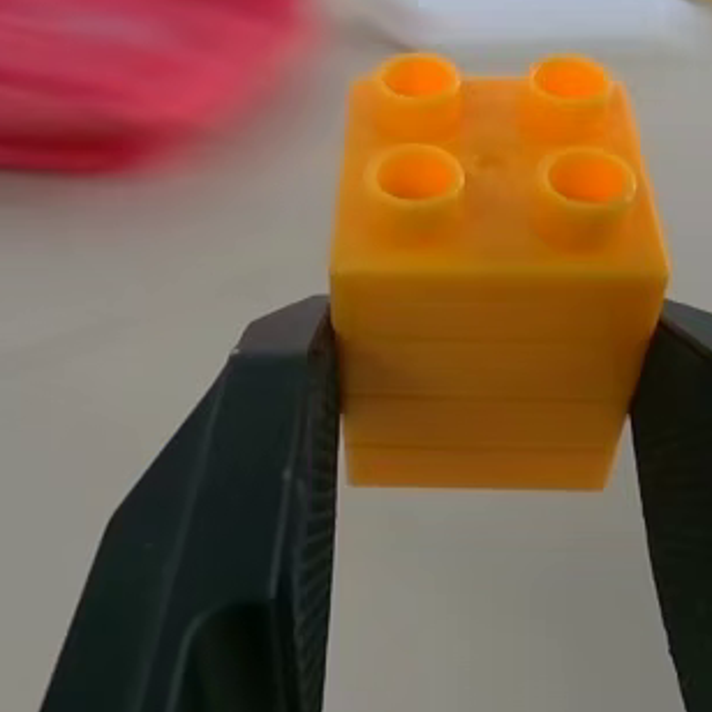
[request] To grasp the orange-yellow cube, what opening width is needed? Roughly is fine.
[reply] About 3 centimetres
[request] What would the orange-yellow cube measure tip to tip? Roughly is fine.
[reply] About 5 centimetres
